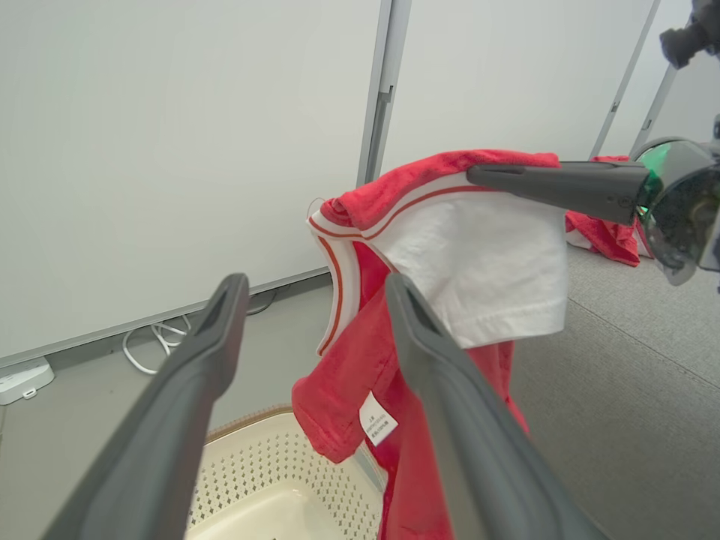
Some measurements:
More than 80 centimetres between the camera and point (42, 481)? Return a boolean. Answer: False
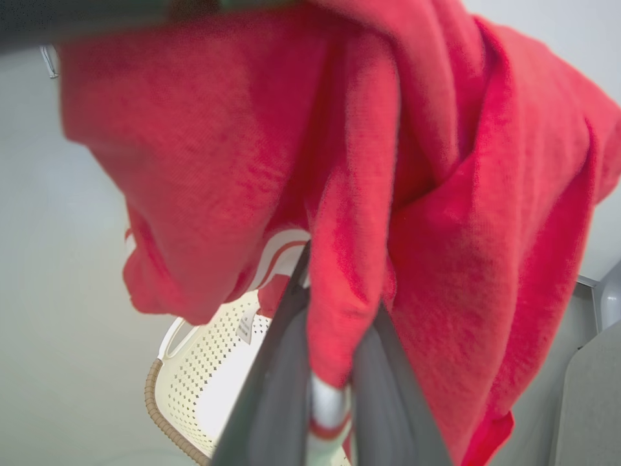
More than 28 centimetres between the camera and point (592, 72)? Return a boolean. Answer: True
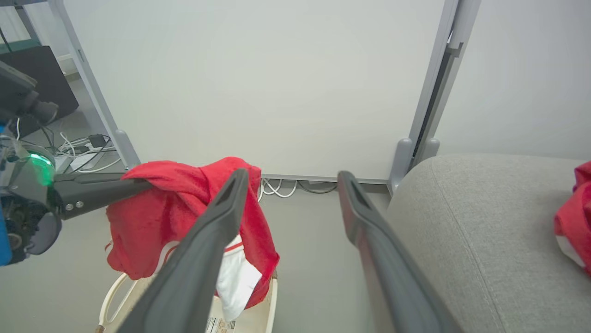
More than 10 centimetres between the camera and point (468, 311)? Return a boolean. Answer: True
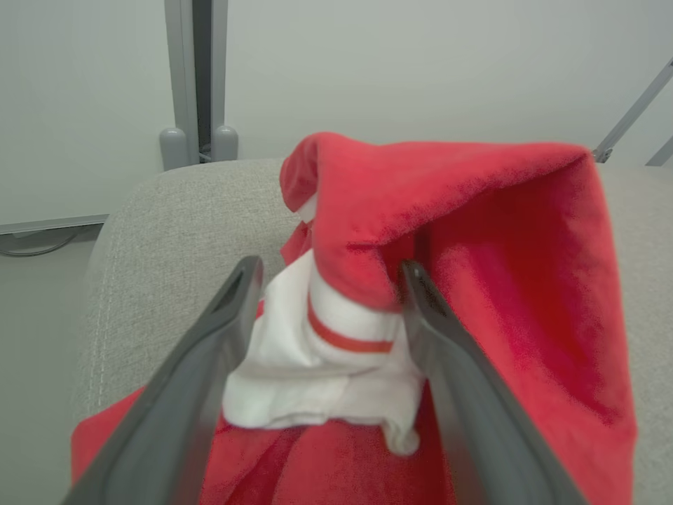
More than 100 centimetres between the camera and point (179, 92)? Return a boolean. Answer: False
